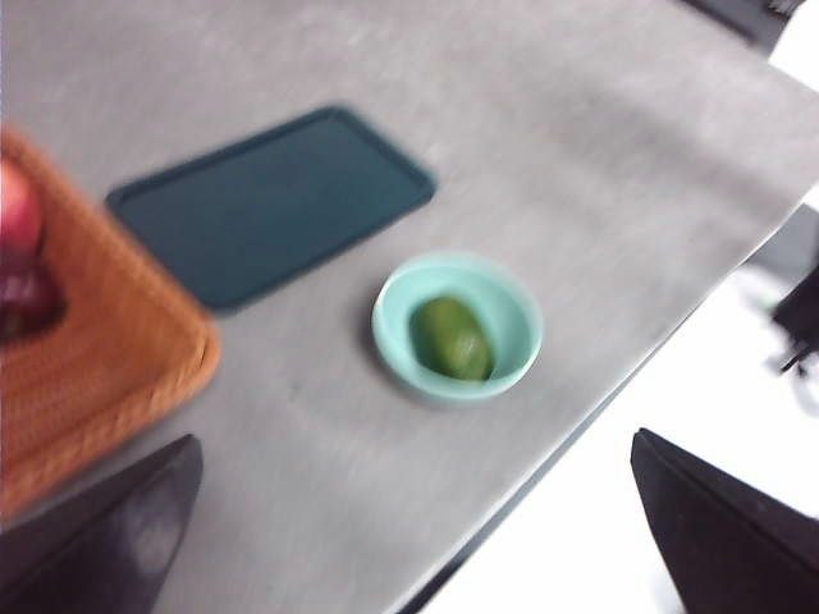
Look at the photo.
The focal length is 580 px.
Which direction and how far sideways to align the fingertips with the avocado @ <454, 339>?
A: left: 2.6cm B: right: 2.6cm
B
How much lateral travel brings the tool tip in line with the bowl @ <515, 311>?
A: left: 7.4cm B: right: 7.4cm
B
